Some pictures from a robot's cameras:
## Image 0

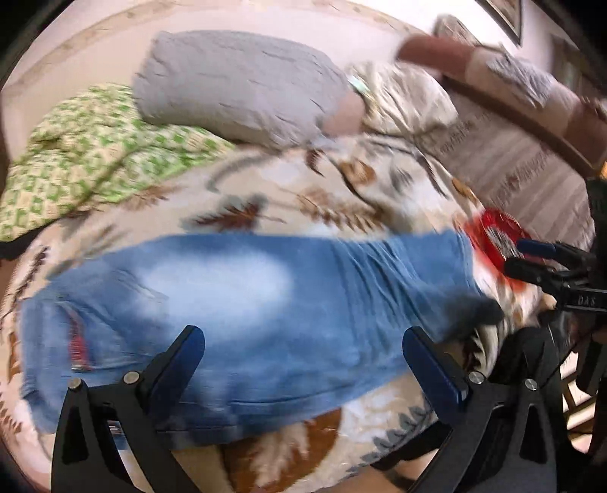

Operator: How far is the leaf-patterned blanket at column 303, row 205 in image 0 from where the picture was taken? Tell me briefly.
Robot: The camera is 39.0 cm from the leaf-patterned blanket at column 303, row 205 in image 0.
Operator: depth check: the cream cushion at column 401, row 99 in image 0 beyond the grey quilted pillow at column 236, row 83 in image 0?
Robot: yes
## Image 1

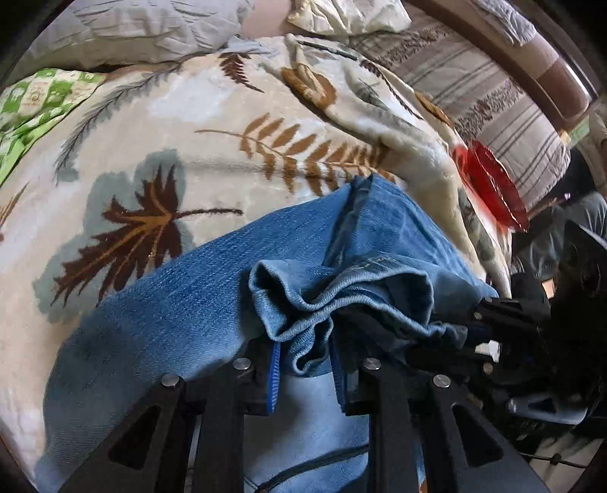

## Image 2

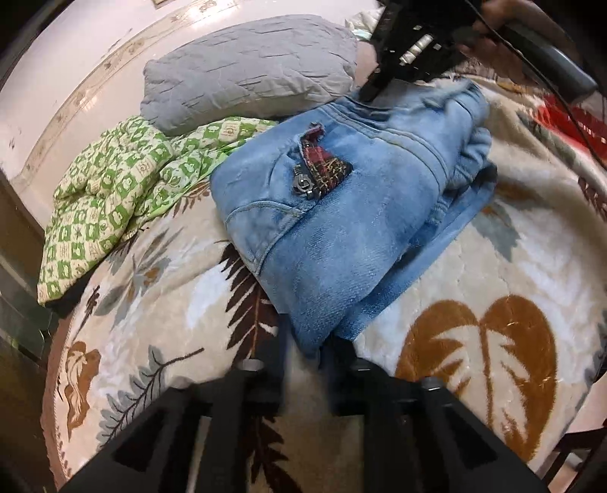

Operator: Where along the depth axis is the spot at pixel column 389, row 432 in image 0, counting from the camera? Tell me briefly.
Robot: Somewhere near 17.6 cm.
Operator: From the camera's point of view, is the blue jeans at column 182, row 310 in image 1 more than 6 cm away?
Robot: yes
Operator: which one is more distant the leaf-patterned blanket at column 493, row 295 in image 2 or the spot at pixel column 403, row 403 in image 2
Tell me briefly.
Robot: That's the leaf-patterned blanket at column 493, row 295 in image 2.
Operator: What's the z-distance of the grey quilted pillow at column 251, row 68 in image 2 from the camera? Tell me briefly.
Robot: Its depth is about 37.1 cm.
